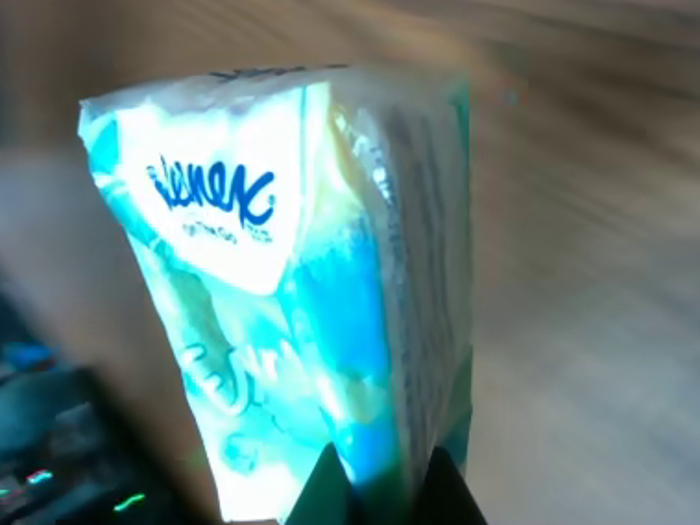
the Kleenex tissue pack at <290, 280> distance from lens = 7.4cm.
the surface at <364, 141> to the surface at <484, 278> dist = 12.7cm.
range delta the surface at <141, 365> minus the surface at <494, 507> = 19.2cm.
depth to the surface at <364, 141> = 6.7cm.
